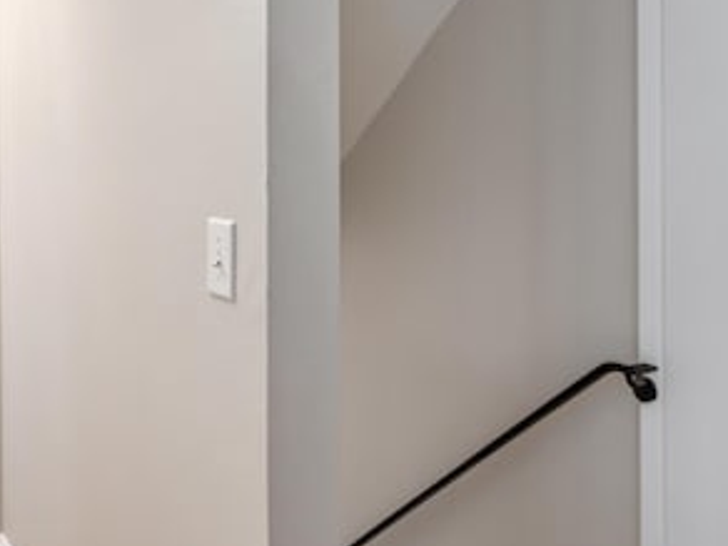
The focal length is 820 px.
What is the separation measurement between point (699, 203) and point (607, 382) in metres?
0.52

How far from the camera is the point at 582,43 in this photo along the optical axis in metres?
2.16

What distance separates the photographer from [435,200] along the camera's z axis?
8.18 feet

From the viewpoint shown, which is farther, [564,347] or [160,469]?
[564,347]

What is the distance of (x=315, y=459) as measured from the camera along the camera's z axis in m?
1.22

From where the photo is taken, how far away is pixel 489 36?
7.59 feet

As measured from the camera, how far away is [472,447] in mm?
2463

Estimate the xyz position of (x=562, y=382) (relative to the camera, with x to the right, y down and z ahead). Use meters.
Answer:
(0.52, 0.29, 2.27)

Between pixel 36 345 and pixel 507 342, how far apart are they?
4.28 ft

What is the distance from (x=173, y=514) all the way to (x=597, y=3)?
1.59 m

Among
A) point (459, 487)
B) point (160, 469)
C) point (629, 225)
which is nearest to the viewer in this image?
point (160, 469)

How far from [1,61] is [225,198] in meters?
1.48

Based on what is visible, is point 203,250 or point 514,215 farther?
point 514,215

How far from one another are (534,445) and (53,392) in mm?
1319

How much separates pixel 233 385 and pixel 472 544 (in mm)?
1506

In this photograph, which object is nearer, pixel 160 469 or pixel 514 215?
pixel 160 469

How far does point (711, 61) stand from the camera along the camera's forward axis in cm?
190

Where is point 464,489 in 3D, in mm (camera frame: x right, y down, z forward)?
(290, 643, 2518)

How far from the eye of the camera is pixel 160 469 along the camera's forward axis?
58.8 inches

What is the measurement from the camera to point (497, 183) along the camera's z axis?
2364mm

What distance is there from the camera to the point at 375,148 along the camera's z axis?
2562 mm

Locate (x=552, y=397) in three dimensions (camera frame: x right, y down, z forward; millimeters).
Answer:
(496, 332, 2289)

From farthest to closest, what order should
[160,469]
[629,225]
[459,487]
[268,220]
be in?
1. [459,487]
2. [629,225]
3. [160,469]
4. [268,220]
